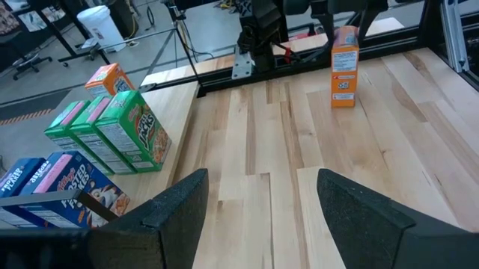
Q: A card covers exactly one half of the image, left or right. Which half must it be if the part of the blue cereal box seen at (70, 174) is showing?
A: right
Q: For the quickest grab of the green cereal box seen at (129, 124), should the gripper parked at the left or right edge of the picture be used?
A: left
